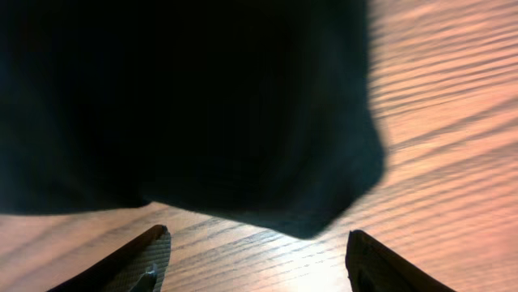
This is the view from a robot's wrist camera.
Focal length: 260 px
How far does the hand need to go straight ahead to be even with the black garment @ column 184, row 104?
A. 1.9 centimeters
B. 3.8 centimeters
A. 1.9 centimeters
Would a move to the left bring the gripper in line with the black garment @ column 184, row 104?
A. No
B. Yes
B. Yes
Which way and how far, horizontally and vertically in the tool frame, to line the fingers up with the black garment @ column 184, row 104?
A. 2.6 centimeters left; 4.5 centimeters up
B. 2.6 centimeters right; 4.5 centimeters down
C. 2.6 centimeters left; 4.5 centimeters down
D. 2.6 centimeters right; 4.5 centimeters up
A. 2.6 centimeters left; 4.5 centimeters up
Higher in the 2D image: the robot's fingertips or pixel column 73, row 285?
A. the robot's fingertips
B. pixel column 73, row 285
A. the robot's fingertips
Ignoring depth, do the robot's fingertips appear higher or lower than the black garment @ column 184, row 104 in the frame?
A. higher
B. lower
B. lower
